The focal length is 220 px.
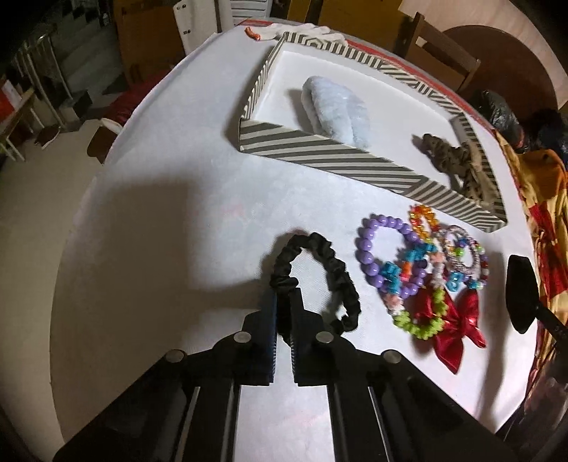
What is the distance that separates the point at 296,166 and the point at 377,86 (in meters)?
0.224

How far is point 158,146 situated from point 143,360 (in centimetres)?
16.8

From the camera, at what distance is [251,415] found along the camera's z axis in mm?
107

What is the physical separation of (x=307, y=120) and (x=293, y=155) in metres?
0.060

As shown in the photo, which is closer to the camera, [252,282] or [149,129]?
[252,282]

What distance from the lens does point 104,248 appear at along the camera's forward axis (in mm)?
121

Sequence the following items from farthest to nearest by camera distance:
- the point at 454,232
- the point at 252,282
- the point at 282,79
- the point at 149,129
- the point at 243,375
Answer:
the point at 282,79
the point at 454,232
the point at 149,129
the point at 252,282
the point at 243,375

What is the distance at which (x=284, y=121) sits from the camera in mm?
181

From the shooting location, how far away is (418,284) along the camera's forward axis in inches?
5.89

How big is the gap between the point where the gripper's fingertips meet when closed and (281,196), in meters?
0.071

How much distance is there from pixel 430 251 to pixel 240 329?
154 mm

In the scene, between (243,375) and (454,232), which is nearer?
(243,375)

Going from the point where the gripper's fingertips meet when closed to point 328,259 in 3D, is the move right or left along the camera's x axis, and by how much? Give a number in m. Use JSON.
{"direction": "right", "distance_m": 0.029}

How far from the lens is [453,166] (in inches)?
7.69

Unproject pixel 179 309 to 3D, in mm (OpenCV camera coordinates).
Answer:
(-67, 45, 121)

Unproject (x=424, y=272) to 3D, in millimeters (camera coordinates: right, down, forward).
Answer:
(116, 28, 152)

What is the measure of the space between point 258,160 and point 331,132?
61 mm

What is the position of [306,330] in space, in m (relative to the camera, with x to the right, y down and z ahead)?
(0.009, 0.039, 0.087)

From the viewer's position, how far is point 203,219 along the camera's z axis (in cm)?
14.2

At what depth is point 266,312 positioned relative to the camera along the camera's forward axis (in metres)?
0.098

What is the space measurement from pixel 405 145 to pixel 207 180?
213 mm

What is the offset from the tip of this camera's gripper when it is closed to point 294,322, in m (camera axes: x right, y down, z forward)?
(0.005, 0.002, -0.038)

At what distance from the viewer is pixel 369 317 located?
14.1 centimetres

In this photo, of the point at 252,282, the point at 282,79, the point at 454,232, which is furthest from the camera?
the point at 282,79

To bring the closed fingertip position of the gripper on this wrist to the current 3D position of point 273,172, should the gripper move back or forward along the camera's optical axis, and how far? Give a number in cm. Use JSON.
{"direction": "forward", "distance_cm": 3.2}

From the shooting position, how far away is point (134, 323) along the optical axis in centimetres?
11.1

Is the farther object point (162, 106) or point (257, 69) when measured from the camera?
point (257, 69)
